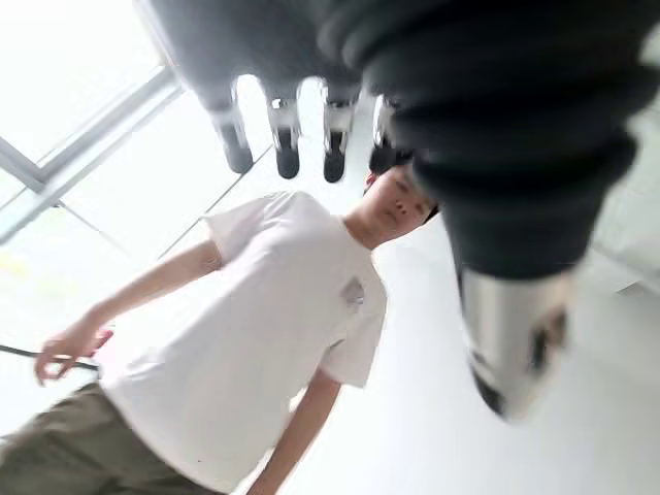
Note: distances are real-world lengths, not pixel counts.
distance point 174,316 to point 272,28	667 mm
point-to-point distance point 551,225–point 219,348	610 mm
z offset point 381,312 from point 174,316	146 mm
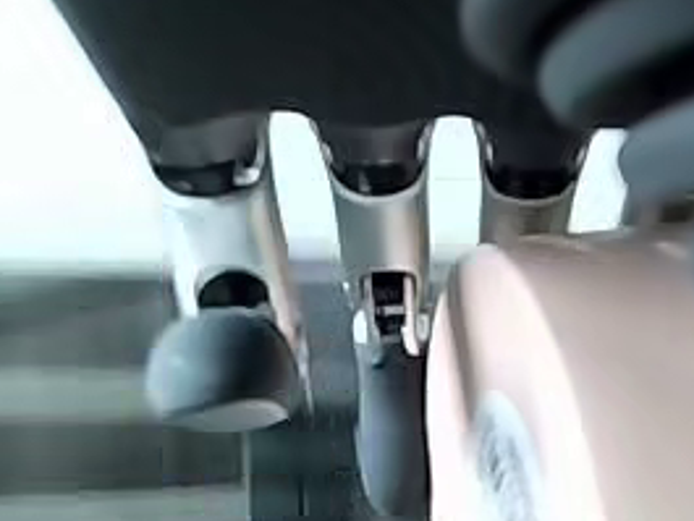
distance point 566,273 to point 370,137	52 mm
point-to-point distance point 551,459–point 506,19	48 mm
z offset point 153,150 from point 566,273	23 mm
